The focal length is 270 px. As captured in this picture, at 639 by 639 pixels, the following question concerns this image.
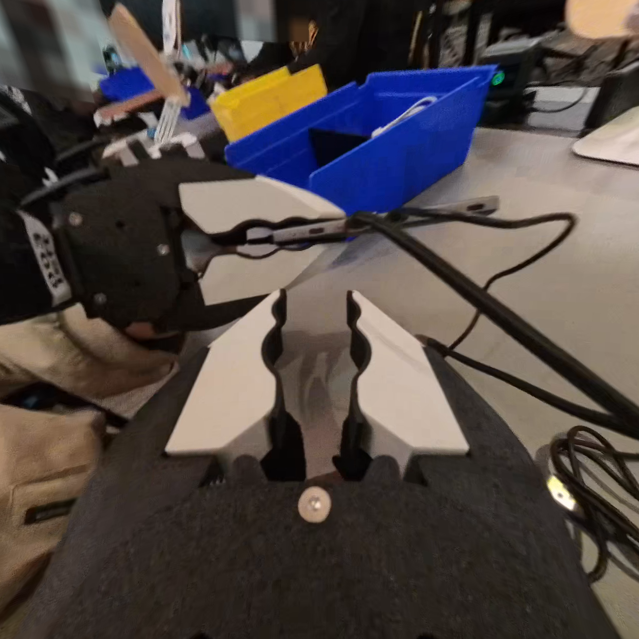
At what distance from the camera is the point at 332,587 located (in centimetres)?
4.0

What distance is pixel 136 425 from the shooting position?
68 millimetres

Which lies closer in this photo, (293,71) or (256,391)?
(256,391)

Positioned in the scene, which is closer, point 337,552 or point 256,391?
point 337,552

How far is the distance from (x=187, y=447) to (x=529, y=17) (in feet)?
10.583

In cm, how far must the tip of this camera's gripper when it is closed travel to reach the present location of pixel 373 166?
20.9

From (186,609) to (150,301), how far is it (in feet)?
0.460

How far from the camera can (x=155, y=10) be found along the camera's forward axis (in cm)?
243.4

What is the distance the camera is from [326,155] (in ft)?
1.395

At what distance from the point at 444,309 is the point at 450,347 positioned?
0.141ft

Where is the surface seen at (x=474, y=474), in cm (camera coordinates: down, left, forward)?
(3.3, -3.3, 5.8)

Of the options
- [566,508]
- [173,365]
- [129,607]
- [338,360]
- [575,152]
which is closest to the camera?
[129,607]

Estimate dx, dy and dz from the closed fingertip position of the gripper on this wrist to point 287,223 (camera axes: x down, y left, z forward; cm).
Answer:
(-4.0, 1.8, 0.2)

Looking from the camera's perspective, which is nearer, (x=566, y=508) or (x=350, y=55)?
(x=566, y=508)

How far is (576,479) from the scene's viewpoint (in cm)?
14.3

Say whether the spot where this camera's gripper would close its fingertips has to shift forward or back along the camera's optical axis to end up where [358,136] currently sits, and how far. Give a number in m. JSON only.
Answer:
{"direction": "forward", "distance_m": 0.198}

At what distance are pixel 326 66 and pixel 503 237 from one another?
97.1cm

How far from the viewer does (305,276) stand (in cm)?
16.3

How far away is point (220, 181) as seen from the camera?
143mm

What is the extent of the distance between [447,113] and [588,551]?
1.287 ft

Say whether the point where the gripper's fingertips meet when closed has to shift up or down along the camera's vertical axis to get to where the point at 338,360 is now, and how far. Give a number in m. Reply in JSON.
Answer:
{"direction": "down", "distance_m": 0.051}

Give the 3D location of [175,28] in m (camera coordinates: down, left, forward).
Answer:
(-1.702, 0.845, 1.570)

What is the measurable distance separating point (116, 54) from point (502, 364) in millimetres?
3160

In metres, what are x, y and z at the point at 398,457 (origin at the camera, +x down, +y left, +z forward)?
(0.033, -0.019, 0.064)

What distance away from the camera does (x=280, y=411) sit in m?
0.074

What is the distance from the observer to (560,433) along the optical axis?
164mm

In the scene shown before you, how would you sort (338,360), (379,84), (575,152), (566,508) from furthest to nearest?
(379,84) > (575,152) > (338,360) > (566,508)
